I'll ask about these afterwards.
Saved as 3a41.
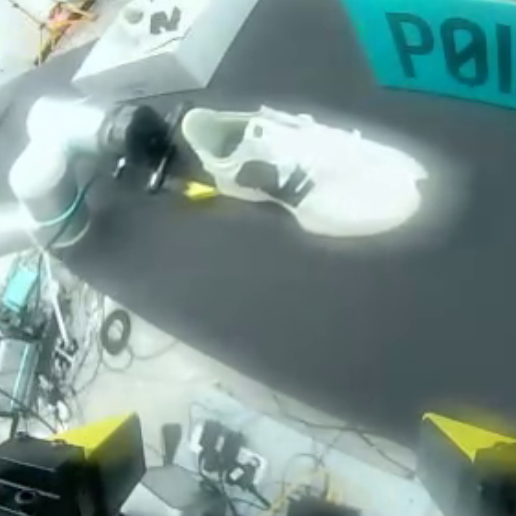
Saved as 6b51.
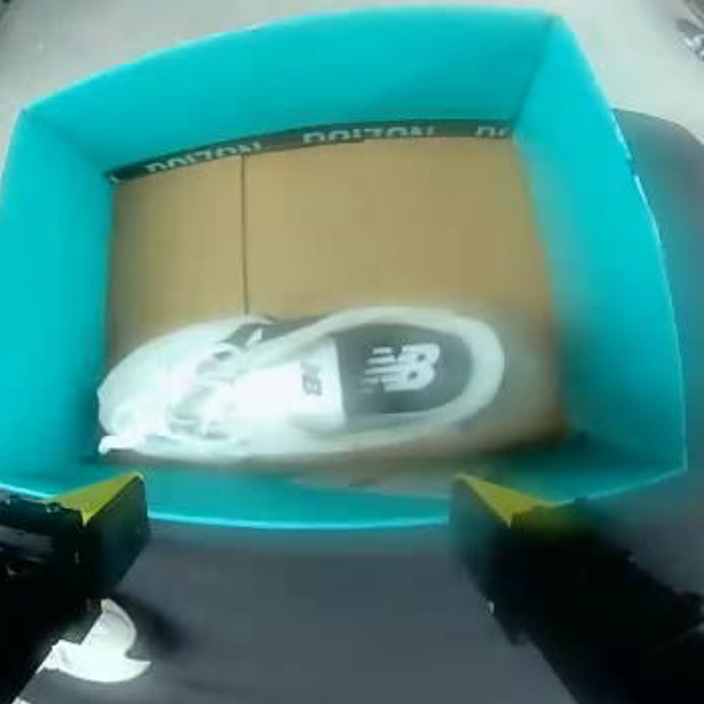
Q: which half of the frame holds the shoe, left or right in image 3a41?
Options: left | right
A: right
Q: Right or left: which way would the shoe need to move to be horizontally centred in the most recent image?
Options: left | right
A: right
